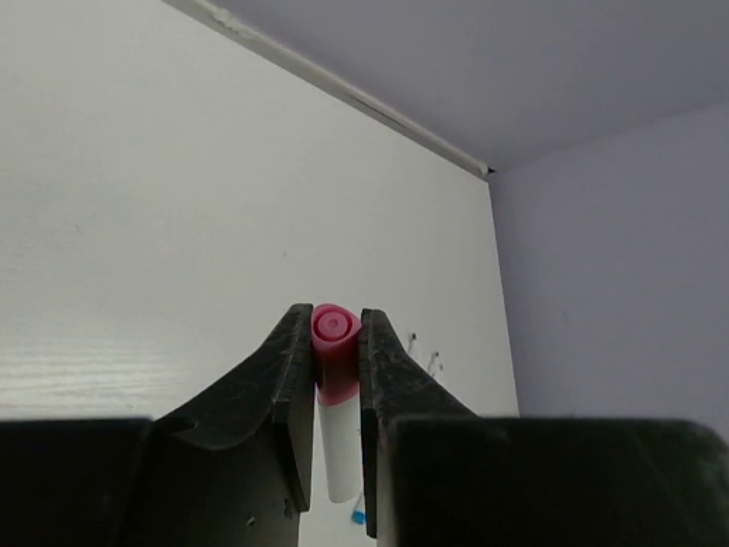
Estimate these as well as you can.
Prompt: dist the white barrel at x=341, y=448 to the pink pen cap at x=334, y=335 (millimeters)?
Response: 59 millimeters.

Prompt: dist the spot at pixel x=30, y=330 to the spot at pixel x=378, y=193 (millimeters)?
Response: 397 millimeters.

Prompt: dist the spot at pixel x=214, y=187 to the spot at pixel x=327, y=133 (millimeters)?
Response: 174 millimeters.

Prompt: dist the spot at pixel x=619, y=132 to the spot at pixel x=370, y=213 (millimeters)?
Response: 433 millimeters.

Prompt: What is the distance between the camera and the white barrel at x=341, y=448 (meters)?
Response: 0.17 meters.

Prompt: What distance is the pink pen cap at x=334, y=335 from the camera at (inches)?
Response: 5 inches.

